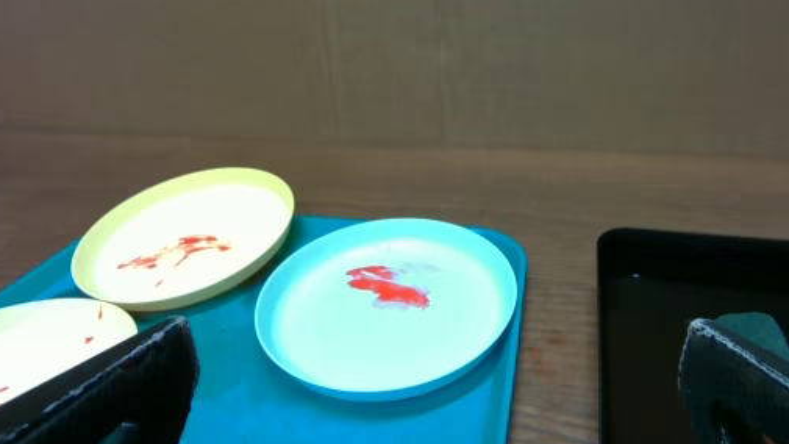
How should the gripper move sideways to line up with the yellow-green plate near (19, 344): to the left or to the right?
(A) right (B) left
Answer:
B
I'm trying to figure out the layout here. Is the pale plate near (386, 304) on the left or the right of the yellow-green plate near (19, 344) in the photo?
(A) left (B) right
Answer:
B
